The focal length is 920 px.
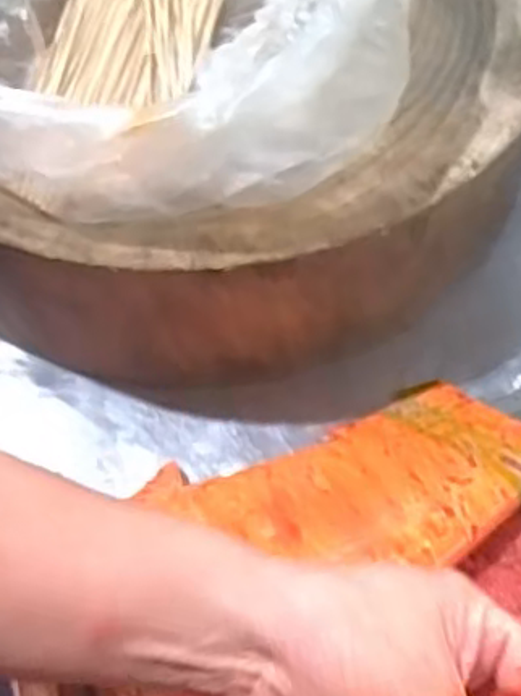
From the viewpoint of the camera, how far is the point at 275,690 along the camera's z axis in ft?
1.008

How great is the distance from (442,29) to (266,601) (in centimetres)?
32.3

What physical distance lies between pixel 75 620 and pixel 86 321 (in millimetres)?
177

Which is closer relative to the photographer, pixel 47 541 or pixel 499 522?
pixel 47 541

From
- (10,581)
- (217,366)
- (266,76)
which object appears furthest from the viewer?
(217,366)

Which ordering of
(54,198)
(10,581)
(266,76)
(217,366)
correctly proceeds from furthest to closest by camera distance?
(217,366) → (54,198) → (266,76) → (10,581)

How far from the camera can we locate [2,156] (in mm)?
402

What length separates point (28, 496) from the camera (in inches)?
12.71

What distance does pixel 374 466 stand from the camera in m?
0.444

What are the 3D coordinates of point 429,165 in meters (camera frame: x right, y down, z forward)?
(0.080, -0.086, 0.431)

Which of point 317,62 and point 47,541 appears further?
point 317,62

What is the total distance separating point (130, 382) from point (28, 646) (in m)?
0.196

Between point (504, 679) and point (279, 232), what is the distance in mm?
196

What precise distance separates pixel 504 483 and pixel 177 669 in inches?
6.93

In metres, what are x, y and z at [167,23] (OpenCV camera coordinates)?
(-0.049, -0.171, 0.464)

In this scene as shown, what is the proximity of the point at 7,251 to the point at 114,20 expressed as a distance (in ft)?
0.462

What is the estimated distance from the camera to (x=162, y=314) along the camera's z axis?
0.440 m

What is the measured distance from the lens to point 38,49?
45.2 cm

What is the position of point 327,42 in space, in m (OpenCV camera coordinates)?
(0.028, -0.126, 0.367)

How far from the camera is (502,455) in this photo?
0.430 meters

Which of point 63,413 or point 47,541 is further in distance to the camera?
point 63,413

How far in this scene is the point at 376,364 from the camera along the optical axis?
516 millimetres

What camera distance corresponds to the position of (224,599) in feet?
1.015
